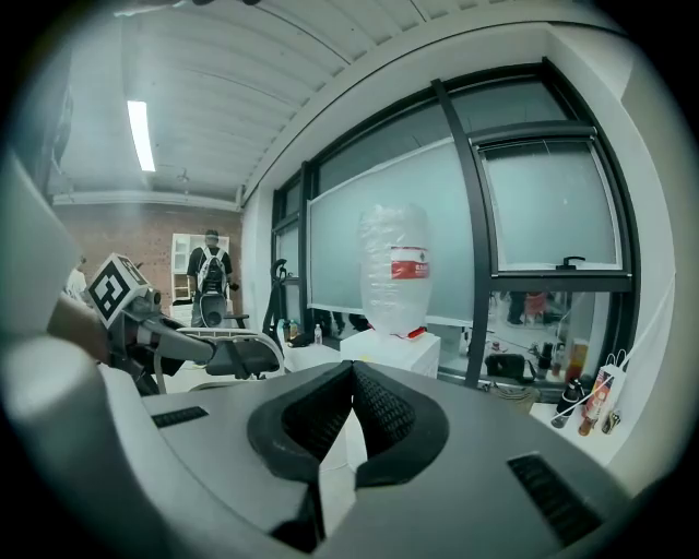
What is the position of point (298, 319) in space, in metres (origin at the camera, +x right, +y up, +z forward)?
(-0.718, -0.517, 2.069)

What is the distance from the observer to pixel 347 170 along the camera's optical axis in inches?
59.77

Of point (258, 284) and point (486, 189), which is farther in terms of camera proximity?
point (258, 284)

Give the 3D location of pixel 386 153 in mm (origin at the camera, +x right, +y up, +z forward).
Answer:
(281, 1097, 1211)

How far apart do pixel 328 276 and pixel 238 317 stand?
3.122 feet

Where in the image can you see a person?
(211,278)

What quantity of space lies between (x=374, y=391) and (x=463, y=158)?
3.952 ft

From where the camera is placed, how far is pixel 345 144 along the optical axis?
4.826 ft

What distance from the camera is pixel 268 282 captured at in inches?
95.34

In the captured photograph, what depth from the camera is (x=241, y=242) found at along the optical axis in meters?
2.919

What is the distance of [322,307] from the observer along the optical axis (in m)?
1.732

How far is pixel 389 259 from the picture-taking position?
0.499 metres

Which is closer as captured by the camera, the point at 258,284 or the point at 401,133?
the point at 401,133

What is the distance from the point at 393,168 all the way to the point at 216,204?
10.632 feet

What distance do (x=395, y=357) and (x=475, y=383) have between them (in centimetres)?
73.0

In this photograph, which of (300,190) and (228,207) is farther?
(228,207)

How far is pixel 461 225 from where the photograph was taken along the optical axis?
0.845 metres

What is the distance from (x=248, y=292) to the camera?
2.601 m
